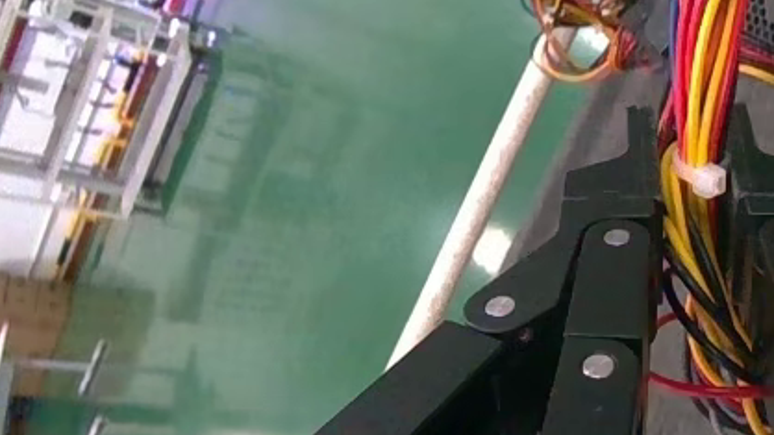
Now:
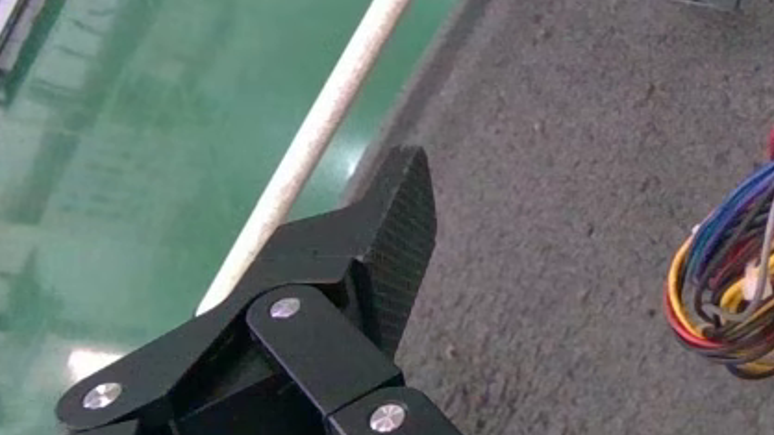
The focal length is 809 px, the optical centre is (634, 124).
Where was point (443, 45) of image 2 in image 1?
[571, 148]
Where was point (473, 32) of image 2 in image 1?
[599, 134]
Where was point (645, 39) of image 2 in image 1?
[773, 133]
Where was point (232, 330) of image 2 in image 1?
on the gripper
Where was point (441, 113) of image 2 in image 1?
hidden
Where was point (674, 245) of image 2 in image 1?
out of view
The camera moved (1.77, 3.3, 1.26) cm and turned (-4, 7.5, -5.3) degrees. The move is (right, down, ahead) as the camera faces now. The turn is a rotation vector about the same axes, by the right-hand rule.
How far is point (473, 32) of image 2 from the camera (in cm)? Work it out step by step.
Same point in image 1: (599, 134)
Lens distortion: small
With the camera's turn undone = (599, 134) rotated by (4, -7.5, 5.3) degrees = (493, 69)
Disparity in y = 69 − 32 = 37 px
Pixels from centre = 69 − 124 = -55 px
Depth = (focal length × move down − pixels from centre × move ahead) / disparity = (809 × 3.3 − (-55) × 1.26) / 37 = (2669.7 − (-69.3)) / 37 = 2739 / 37 = 74.0 cm
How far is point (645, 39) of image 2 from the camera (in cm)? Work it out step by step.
Same point in image 1: (773, 133)
Lens distortion: small
With the camera's turn undone = (773, 133) rotated by (4, -7.5, 5.3) degrees = (667, 85)
Disparity in y = 85 − 39 = 46 px
Pixels from centre = 85 − 124 = -39 px
Depth = (focal length × move down − pixels from centre × move ahead) / disparity = (809 × 3.3 − (-39) × 1.26) / 46 = (2669.7 − (-49.14)) / 46 = 2718.84 / 46 = 59.1 cm
